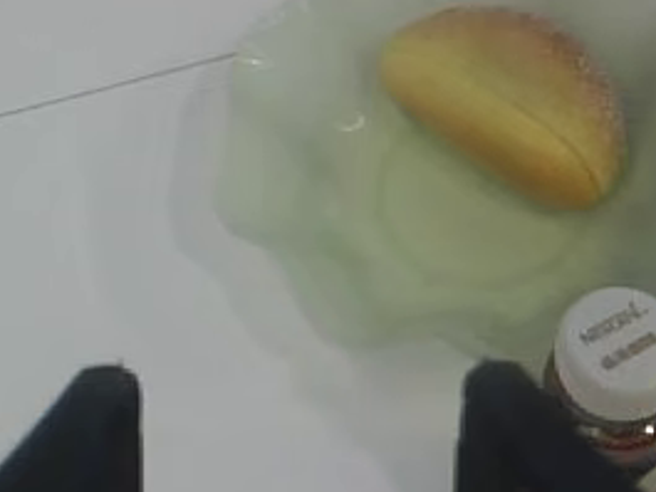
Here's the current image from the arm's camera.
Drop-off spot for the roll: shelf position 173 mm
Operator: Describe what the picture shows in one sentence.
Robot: A golden-brown bread roll sits on a wavy-edged, translucent green plate on a white surface, with a white-capped Nescafe jar to the right and two dark gripper fingers in the foreground.
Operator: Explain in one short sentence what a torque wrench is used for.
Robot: A torque wrench is used to tighten a bolt or nut to a specific torque.
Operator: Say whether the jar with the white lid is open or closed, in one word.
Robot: Closed
Operator: Compare the coffee at (625, 369) with the plate at (298, 127): which one is closer to the camera?
Robot: the coffee
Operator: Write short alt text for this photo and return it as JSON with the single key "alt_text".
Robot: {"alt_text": "A bread roll on a translucent pale green plate beside a white-lidded jar, with two dark gripper fingers at the bottom edge"}
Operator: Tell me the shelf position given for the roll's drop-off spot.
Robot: The roll's drop-off spot is at shelf position 173 mm.
Operator: Say which is nearer to the lens: the point at (585, 381) or the point at (419, 441).
Robot: the point at (585, 381)
Operator: How far apart, point to point, are the point at (216, 339) and the plate at (298, 127)?
Robot: 3.9 in
